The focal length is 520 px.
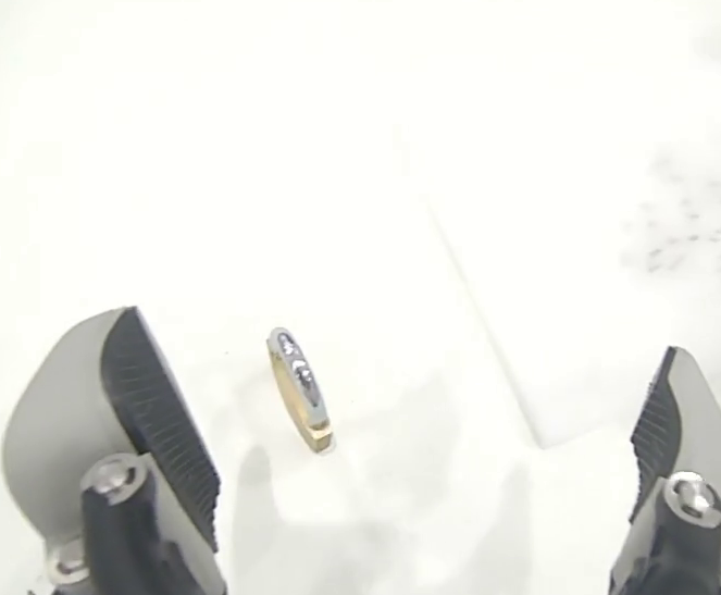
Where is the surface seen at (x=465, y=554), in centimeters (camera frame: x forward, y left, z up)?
(20.8, -4.4, -10.8)

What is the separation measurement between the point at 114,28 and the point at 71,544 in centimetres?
29.8

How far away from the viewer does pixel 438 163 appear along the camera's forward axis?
0.29 metres

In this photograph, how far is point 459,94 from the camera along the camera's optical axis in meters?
0.31

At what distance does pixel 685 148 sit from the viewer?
0.31m

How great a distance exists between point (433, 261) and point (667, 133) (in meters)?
0.19

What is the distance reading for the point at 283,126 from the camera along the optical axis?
28.7 cm

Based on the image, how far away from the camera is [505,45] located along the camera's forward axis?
1.093 ft

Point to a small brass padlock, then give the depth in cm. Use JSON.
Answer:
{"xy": [300, 392], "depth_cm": 17.4}

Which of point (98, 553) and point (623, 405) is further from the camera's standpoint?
point (623, 405)

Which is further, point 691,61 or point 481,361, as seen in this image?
point 691,61

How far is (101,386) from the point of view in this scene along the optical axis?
0.09 m

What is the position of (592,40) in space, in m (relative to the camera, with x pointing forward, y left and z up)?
(0.345, -0.157, 0.175)

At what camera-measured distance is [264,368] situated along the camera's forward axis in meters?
0.23

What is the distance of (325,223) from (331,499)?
0.13 m

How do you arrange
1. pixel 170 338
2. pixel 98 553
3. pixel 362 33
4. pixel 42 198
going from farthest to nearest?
pixel 362 33 → pixel 42 198 → pixel 170 338 → pixel 98 553

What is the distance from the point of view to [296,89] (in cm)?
29.8

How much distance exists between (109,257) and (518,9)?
0.30 metres
